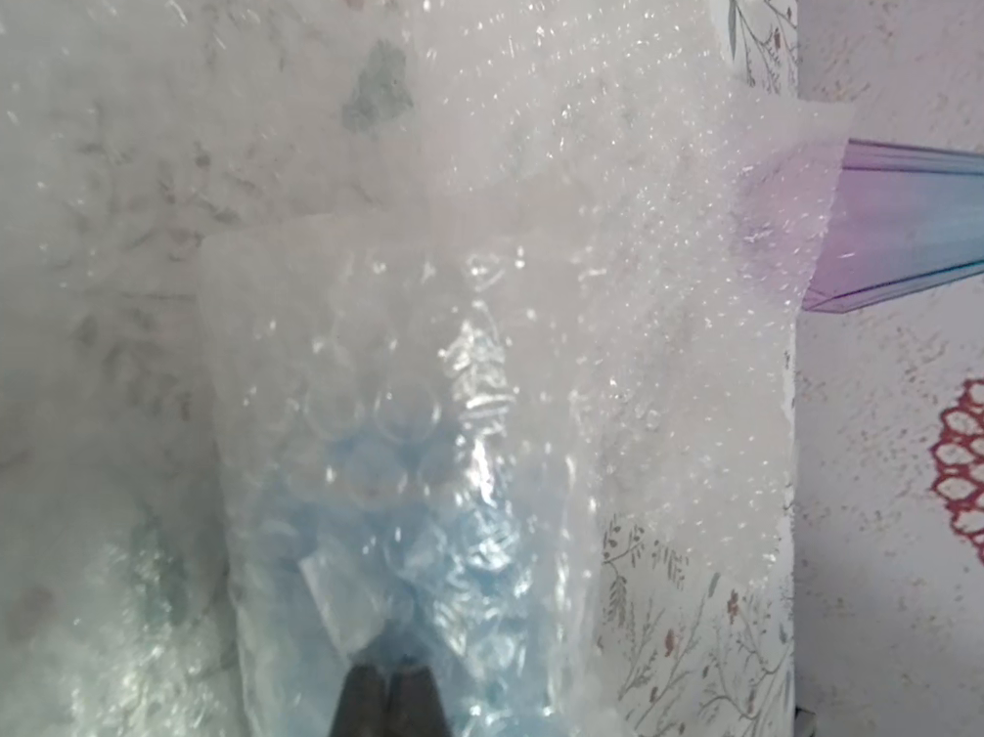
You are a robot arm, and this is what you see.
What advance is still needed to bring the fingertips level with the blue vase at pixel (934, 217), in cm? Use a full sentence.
In the gripper's forward direction, the gap from the tips to the blue vase at pixel (934, 217) measures 24.1 cm.
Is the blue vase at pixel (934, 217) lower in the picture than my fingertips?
No.
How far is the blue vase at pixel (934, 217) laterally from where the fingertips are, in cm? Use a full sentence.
Relative to the jaws, the side-to-side position of the blue vase at pixel (934, 217) is 26.0 cm to the right.
